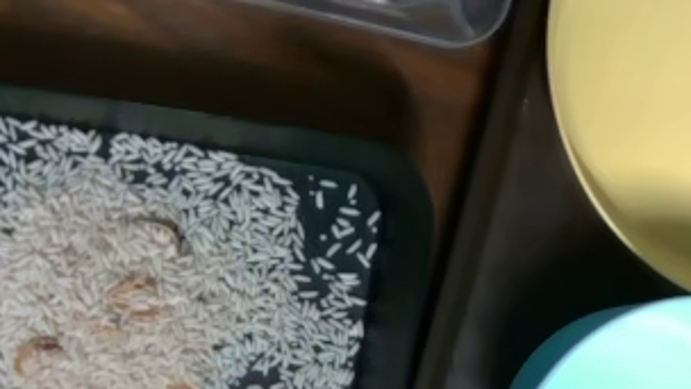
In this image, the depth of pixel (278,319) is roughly 258 millimetres.
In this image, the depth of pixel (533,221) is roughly 267 millimetres.
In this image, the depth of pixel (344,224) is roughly 262 millimetres.
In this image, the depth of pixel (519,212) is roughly 267 millimetres.
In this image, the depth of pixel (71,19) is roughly 252 millimetres.
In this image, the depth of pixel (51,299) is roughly 242 millimetres.
